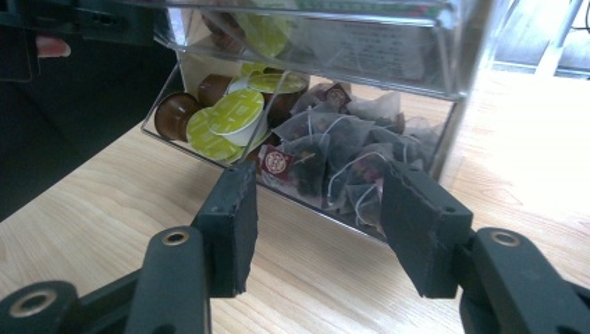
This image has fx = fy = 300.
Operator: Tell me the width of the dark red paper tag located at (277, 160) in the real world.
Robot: about 19 mm
